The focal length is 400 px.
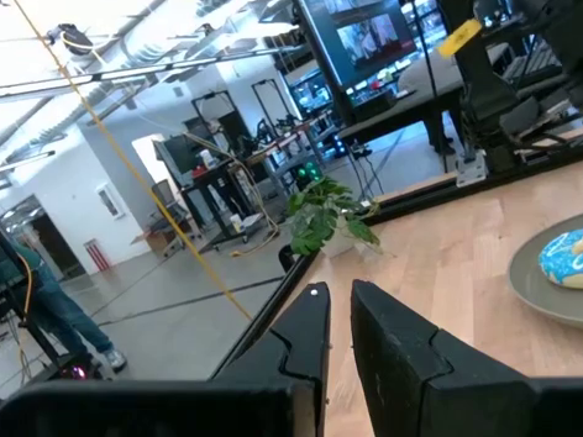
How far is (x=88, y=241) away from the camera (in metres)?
5.398

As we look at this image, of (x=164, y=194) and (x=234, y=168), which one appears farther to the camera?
(x=164, y=194)

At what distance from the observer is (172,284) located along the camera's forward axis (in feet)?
13.675

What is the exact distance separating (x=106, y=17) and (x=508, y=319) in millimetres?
5023

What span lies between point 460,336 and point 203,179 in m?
4.053

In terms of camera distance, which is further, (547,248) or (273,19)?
(273,19)

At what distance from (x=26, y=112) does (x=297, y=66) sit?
331.7 centimetres

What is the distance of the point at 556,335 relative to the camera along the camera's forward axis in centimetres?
33.3

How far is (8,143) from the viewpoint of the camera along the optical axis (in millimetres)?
4835

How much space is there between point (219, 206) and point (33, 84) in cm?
245.5

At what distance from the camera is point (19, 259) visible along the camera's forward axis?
2287 millimetres

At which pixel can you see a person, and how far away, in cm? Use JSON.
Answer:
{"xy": [36, 291], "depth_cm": 247.9}

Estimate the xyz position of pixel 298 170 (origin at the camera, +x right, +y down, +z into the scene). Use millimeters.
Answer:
(80, -546, 4618)

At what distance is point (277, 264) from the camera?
3.274 metres

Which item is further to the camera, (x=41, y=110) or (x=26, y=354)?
(x=41, y=110)

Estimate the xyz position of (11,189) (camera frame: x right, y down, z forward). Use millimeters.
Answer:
(-3495, -362, 5012)

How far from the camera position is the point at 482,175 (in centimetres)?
70.3

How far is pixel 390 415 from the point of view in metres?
0.074
